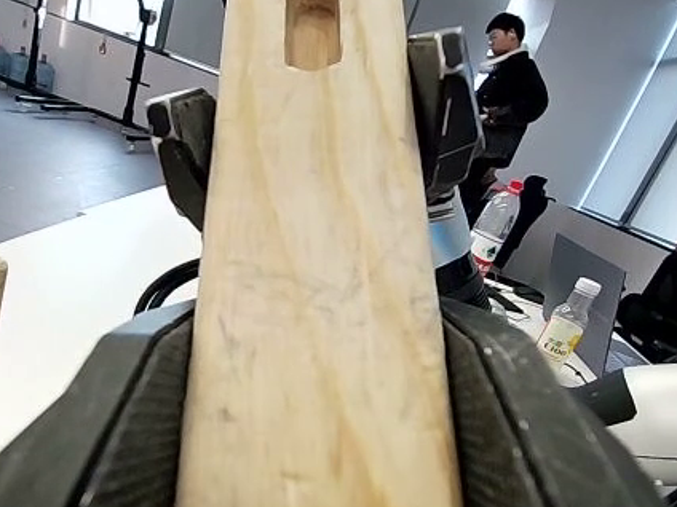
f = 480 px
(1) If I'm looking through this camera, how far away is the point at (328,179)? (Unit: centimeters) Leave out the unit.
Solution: 8.8
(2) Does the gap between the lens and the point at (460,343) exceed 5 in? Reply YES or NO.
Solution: NO
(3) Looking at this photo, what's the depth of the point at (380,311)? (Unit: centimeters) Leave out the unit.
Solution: 7.7
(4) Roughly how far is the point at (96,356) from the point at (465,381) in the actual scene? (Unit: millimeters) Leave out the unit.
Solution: 54
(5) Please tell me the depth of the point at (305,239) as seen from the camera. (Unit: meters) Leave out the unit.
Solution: 0.083
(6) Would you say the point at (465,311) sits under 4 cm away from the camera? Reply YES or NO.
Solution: NO
